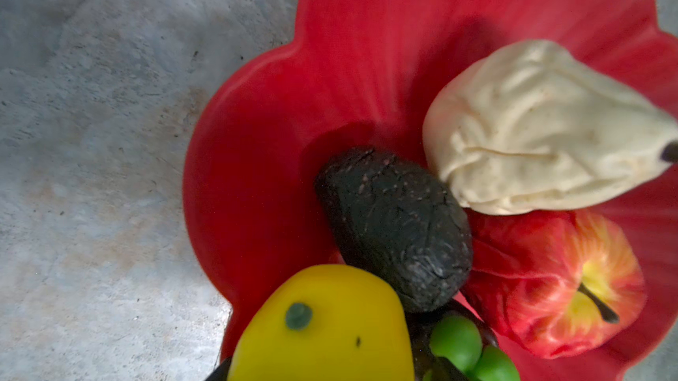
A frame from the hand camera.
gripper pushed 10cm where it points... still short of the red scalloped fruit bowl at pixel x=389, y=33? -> no
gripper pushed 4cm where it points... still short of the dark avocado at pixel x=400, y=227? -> no
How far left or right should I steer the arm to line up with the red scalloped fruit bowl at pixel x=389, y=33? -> right by 2.3cm
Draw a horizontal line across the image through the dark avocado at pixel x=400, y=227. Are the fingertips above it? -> no
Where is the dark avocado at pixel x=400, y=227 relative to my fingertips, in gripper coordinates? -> right by 2.5cm, then up by 3.6cm, then forward by 3.0cm
